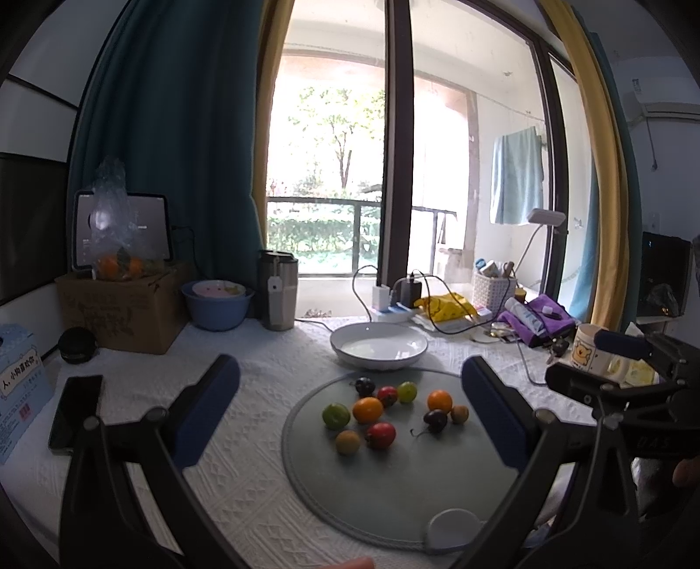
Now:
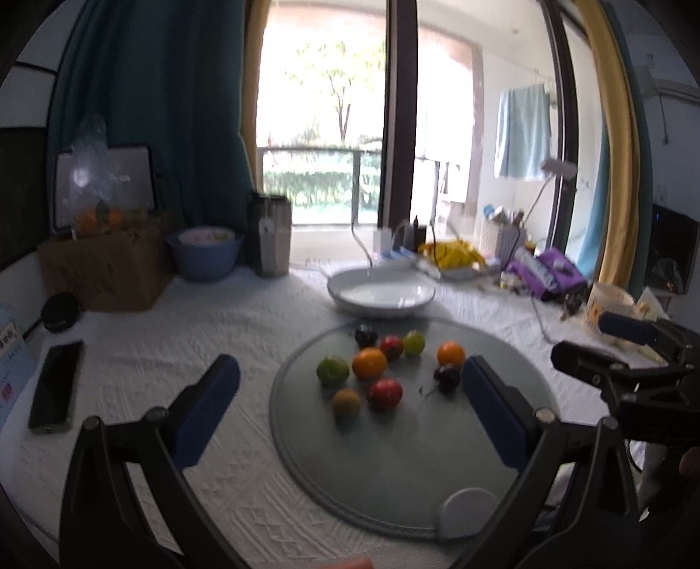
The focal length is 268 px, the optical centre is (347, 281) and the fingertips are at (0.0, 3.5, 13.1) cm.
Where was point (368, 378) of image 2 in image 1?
[366, 422]
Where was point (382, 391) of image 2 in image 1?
[379, 432]
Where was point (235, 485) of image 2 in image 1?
[253, 507]
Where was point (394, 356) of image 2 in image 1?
[390, 404]
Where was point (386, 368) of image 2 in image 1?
[382, 414]
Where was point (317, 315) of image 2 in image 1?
[321, 367]
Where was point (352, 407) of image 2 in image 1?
[353, 445]
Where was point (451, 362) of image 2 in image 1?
[439, 408]
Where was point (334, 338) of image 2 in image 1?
[336, 387]
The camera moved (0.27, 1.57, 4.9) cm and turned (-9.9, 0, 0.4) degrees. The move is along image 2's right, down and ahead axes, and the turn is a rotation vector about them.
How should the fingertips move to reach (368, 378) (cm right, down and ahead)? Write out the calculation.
In image 1: (366, 422)
Lens distortion: too large to triangulate
Depth: about 25.7 cm
Right of the camera: about 2.1 cm
Down from the camera: about 9.7 cm
Offset = (right, down, depth) - fingertips = (2.1, 9.7, 25.7) - (0.0, 3.5, 13.1) = (2.1, 6.2, 12.6) cm
Is that point where the fingertips would close? no
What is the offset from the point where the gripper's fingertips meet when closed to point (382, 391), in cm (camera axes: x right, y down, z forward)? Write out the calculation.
In image 1: (379, 432)
Lens distortion: too large to triangulate
Depth: about 22.2 cm
Right of the camera: about 3.1 cm
Down from the camera: about 9.7 cm
Offset = (right, down, depth) - fingertips = (3.1, 9.7, 22.2) - (0.0, 3.5, 13.1) = (3.1, 6.2, 9.1) cm
Is that point where the fingertips would close? no
